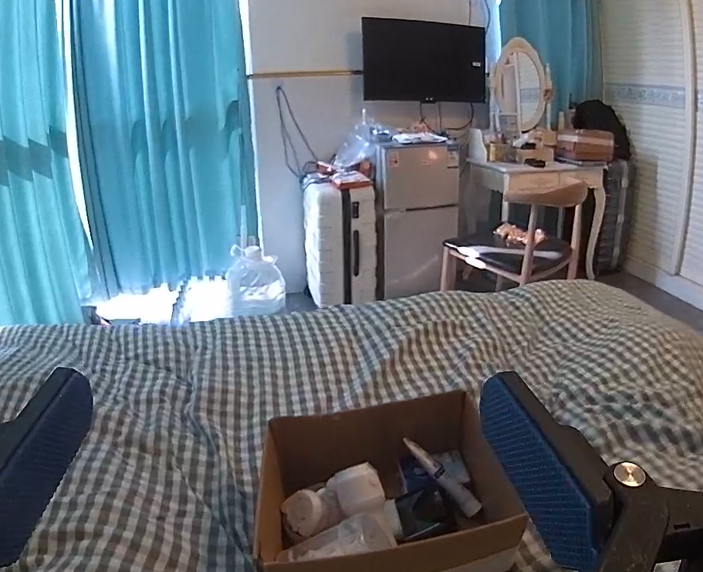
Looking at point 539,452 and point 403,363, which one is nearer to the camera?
point 539,452

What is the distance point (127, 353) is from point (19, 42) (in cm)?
140.2

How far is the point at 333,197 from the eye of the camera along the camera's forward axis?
2045mm

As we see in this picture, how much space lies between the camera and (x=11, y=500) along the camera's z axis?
6.2 centimetres

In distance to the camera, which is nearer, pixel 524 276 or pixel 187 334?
pixel 187 334

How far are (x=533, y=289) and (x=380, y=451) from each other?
557mm

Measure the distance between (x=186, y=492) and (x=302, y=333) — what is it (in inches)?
14.62

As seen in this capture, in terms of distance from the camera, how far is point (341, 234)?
2.117 metres

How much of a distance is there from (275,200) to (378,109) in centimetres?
71.7

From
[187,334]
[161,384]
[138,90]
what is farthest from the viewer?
[138,90]

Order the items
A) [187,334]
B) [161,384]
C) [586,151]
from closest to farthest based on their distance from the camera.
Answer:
[161,384] < [187,334] < [586,151]

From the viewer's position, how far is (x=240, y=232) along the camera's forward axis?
8.235 feet

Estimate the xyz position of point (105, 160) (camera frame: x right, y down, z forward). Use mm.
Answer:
(-1243, -624, 2119)

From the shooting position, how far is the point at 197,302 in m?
2.028

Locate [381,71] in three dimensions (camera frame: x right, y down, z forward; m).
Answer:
(0.175, -1.074, 2.229)

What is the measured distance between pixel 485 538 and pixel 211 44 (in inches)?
95.15

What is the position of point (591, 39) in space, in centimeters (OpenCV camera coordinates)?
(161.1, -150.8, 248.0)

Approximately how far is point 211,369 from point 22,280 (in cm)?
116.4

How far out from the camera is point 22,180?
1.375m

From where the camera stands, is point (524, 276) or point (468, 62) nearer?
point (524, 276)

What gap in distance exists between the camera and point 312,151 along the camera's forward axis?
2359 millimetres

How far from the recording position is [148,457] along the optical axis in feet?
1.641

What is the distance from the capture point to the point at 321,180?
214.9cm
